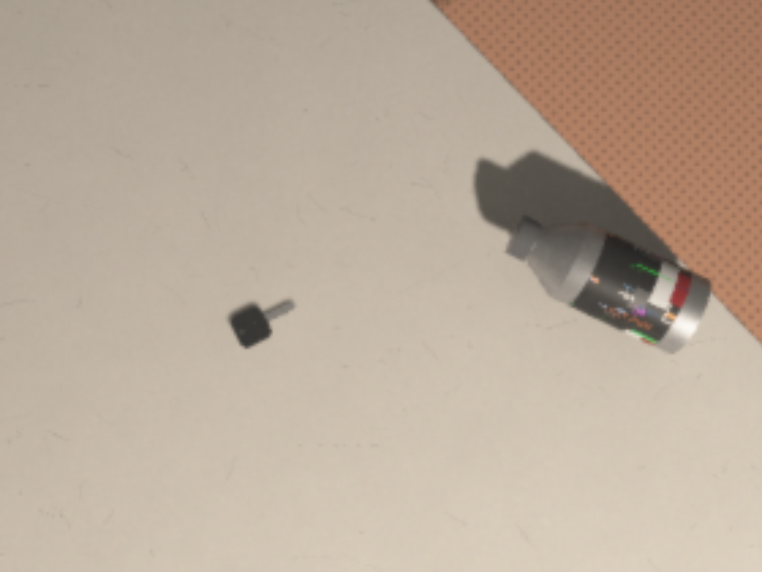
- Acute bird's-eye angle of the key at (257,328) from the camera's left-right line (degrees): 28 degrees
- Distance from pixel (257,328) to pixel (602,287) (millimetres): 241mm
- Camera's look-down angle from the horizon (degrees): 76 degrees
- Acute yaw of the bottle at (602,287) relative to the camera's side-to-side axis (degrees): 24 degrees
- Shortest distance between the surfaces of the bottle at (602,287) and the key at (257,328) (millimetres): 153mm
